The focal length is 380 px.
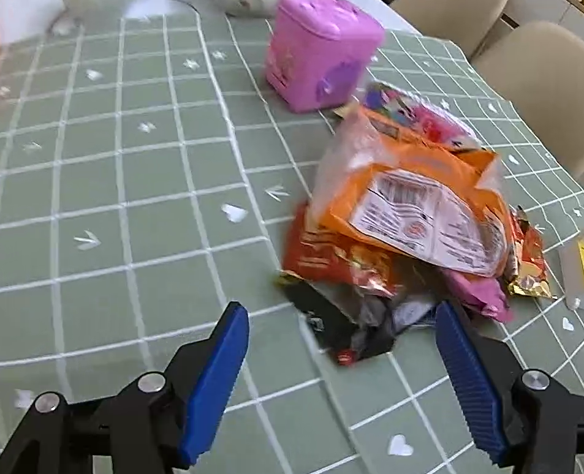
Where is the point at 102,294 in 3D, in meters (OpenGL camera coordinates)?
(-0.110, -0.034, -0.196)

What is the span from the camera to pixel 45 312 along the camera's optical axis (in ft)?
0.589

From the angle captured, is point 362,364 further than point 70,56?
No

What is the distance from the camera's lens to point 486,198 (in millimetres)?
236

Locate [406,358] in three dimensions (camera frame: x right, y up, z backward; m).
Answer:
(0.069, -0.076, -0.216)

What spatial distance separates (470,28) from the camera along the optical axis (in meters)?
0.929

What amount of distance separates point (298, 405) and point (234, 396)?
34mm

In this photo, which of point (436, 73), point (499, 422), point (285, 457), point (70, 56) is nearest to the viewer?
point (499, 422)

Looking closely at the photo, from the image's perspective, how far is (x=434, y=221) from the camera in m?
0.224

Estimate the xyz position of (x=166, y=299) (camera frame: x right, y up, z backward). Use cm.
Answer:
(-7.2, -3.5, -20.4)

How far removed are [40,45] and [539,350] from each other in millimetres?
566

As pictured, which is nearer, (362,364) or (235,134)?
(362,364)

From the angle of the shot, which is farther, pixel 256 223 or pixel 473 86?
pixel 473 86

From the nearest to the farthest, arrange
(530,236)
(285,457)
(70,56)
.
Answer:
1. (285,457)
2. (530,236)
3. (70,56)

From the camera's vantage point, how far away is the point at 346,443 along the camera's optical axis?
0.590 ft

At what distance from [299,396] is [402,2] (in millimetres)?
1366

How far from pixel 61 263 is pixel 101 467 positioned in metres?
0.119

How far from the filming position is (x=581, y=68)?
639mm

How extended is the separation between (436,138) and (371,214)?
131 millimetres

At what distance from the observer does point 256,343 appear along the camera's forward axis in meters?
0.202

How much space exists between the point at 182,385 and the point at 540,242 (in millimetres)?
322

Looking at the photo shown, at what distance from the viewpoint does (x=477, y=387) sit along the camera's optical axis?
0.246ft

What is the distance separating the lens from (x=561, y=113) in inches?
27.43
